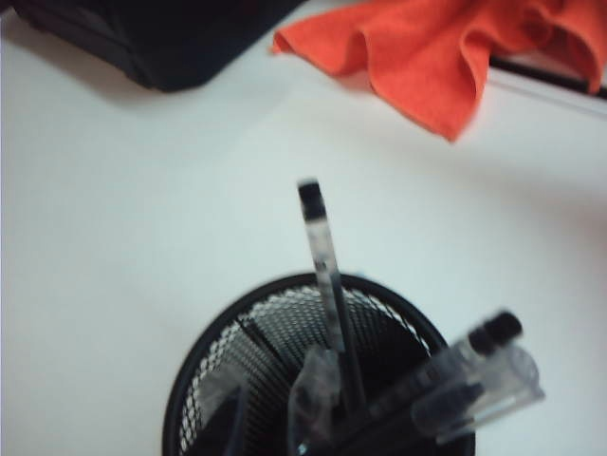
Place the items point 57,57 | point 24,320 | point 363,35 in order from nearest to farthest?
1. point 24,320
2. point 363,35
3. point 57,57

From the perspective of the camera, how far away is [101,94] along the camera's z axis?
0.425m

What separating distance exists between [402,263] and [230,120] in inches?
7.71

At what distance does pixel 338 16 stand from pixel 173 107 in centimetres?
16.9

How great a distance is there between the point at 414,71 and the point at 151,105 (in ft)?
0.773

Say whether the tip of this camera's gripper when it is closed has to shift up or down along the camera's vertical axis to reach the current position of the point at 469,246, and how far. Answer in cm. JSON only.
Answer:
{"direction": "up", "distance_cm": 2.5}

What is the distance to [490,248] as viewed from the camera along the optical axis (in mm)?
250

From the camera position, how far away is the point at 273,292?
153mm

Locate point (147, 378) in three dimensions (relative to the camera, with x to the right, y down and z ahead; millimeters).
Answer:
(-93, 87, 249)

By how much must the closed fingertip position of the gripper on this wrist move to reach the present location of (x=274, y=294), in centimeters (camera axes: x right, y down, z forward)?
(-0.3, -1.3, 5.7)

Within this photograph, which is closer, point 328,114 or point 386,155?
point 386,155

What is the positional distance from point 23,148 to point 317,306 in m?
0.375

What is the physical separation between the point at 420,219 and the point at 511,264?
0.188 feet

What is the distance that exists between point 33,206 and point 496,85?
0.375m

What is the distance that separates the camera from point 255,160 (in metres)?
0.330

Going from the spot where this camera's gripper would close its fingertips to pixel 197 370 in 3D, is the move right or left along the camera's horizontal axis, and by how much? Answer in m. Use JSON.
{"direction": "left", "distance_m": 0.029}

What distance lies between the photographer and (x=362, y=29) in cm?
31.3

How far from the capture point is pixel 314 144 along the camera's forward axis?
0.326 m

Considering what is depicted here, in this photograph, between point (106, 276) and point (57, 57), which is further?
point (57, 57)

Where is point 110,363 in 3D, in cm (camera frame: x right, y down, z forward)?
(-11.9, 8.2, 26.0)

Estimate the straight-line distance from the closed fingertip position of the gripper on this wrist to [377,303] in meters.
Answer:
0.069

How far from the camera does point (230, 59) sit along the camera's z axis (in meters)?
0.406

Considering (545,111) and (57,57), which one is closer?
(545,111)

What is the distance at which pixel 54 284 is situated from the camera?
11.92 inches

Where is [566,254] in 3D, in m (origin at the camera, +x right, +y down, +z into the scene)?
(0.142, 0.015, 0.238)

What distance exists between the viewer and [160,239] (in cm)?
30.5

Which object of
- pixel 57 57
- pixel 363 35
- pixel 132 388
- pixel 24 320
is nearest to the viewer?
pixel 132 388
